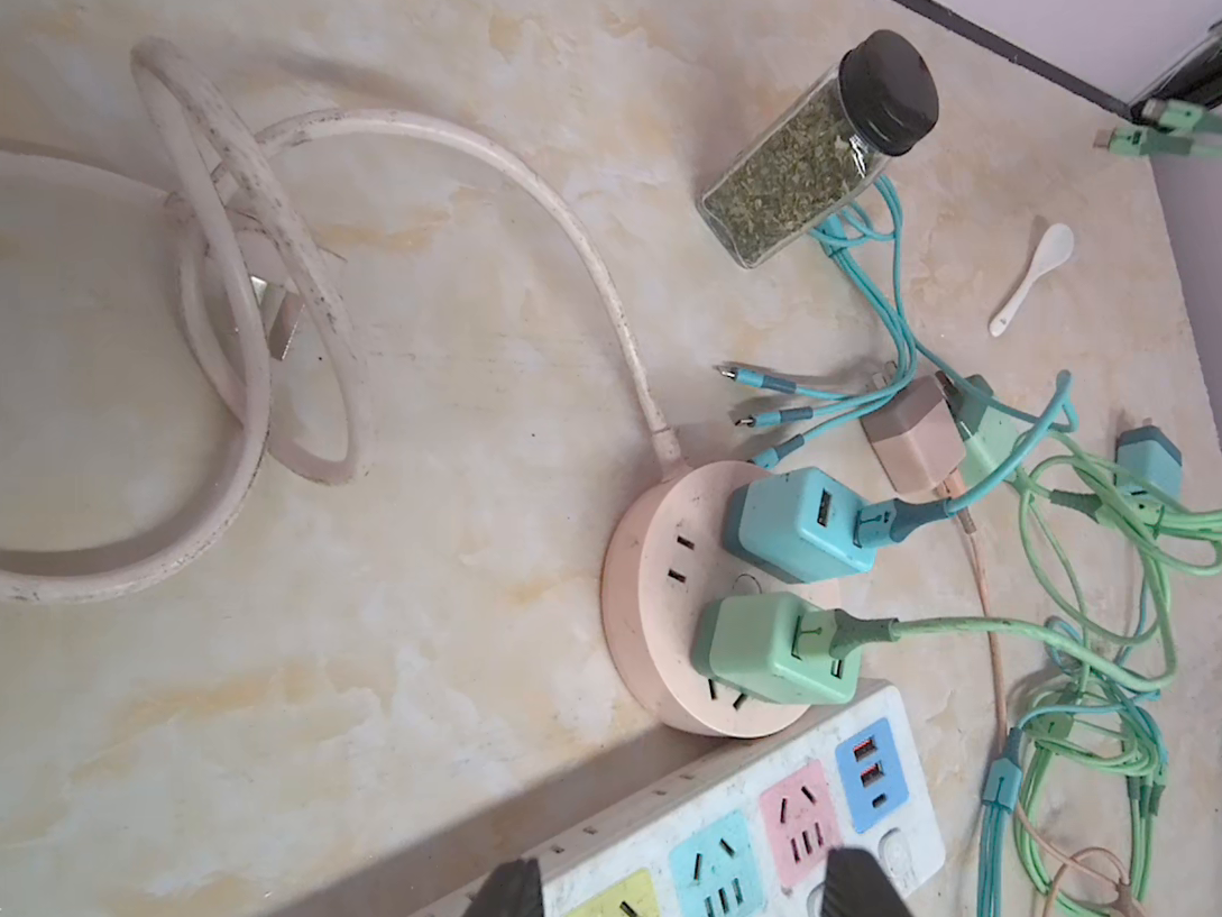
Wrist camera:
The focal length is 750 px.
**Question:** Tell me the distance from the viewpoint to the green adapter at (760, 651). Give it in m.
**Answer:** ~0.243 meters.

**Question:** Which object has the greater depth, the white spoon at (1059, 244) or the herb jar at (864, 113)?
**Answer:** The white spoon.

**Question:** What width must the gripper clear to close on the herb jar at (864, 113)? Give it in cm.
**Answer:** ~4.3 centimeters.

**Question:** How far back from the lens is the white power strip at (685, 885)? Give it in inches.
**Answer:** ~10.0 inches.

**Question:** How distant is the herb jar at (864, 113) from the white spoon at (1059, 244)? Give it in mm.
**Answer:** ~321 millimeters.

